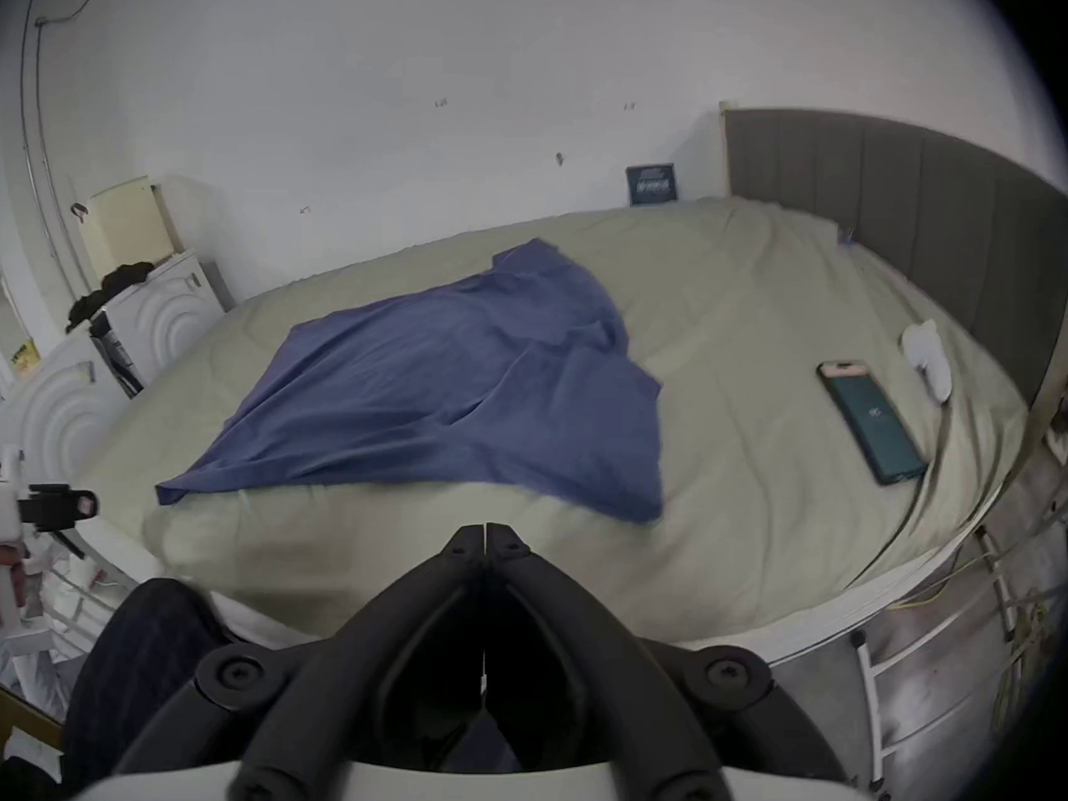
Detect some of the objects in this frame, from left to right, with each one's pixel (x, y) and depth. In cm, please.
1. blue cloth: [519, 371]; 38.9 cm
2. dark blue box: [654, 184]; 102.2 cm

